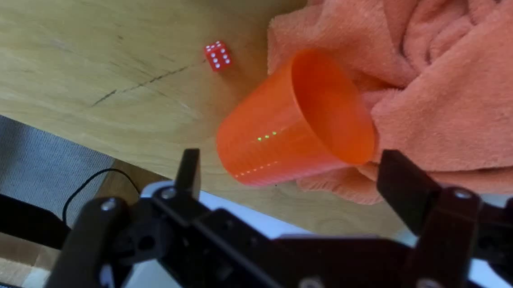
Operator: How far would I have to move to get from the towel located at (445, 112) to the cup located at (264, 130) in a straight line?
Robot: 106 millimeters
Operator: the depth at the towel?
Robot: 193 millimeters
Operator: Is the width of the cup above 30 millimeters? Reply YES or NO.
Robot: YES
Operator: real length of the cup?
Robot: 100 millimeters
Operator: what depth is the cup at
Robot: 191 millimeters
